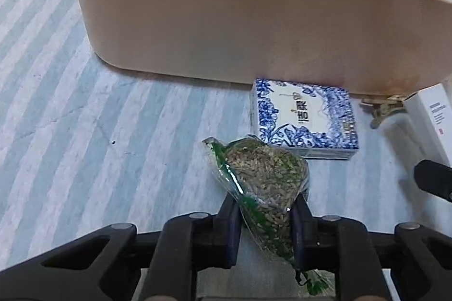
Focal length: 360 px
Of the two sideways gaps around the gold hair clip, is the gap to the left border the smaller one?

no

If only a small patch of counter is free, is the blue-and-white patterned box at [304, 119] the worse one to put there rather than the beige bin at [266, 4]?

no

Set down on a tray, which would leave more free space on it, the blue-and-white patterned box at [304, 119] or the beige bin at [266, 4]?

the blue-and-white patterned box

